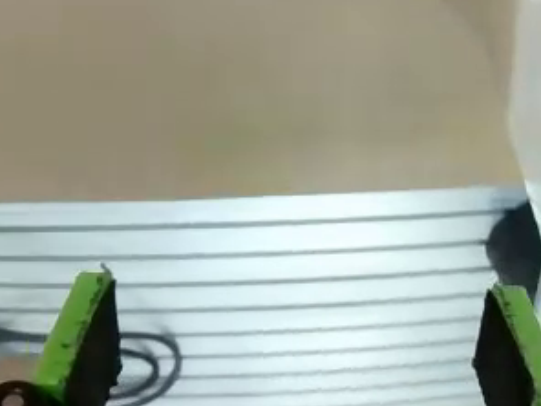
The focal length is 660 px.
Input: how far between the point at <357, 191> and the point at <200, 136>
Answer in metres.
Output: Approx. 0.066 metres
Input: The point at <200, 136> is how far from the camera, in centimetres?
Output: Approx. 24.0 centimetres
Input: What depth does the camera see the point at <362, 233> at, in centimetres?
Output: Approx. 47.6 centimetres
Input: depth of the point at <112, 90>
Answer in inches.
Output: Approx. 8.9 inches
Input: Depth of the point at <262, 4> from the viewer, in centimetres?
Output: Approx. 20.8 centimetres
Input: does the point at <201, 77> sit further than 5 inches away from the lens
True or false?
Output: True
